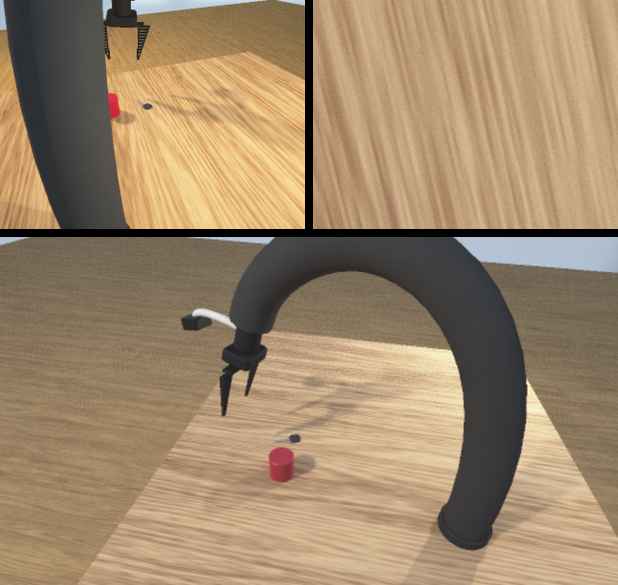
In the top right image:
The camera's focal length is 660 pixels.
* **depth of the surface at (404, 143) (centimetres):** 26.7
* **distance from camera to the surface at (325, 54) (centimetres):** 26.7
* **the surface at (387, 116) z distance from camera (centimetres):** 26.6
